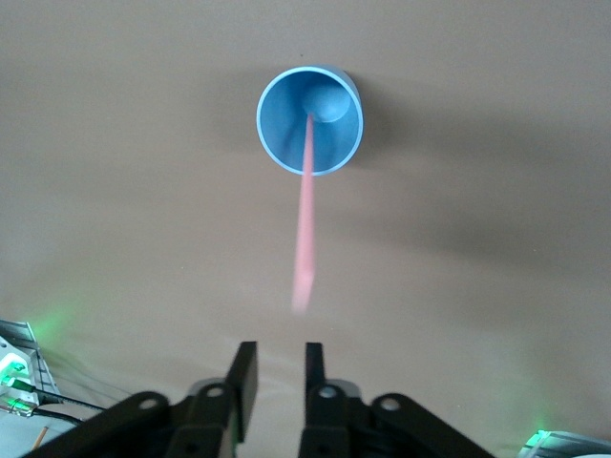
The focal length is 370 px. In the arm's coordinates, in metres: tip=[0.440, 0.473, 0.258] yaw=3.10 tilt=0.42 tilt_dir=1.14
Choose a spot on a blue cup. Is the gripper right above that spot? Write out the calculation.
Blue cup: at (321, 91)
Where the gripper would land: (336, 168)
Gap right in the picture ≈ -0.017 m
Gap up in the picture ≈ 0.077 m
Picture right, in the arm's axes = (cos(yaw), sin(yaw)) = (cos(3.10), sin(3.10)) = (-0.999, 0.042)
Picture up, in the arm's axes = (-sin(yaw), cos(yaw)) = (-0.042, -0.999)
Move = gap right · picture right + gap up · picture up = -0.017 · (-0.999, 0.042) + 0.077 · (-0.042, -0.999) = (0.014, -0.078) m
Goal = tip + move = (0.440, 0.473) + (0.014, -0.078) = (0.454, 0.395) m
Distance to move = √(0.014² + (-0.078)²) = 0.079 m
Lined up (within 0.02 m)? 0.079 ≥ 0.02, so no
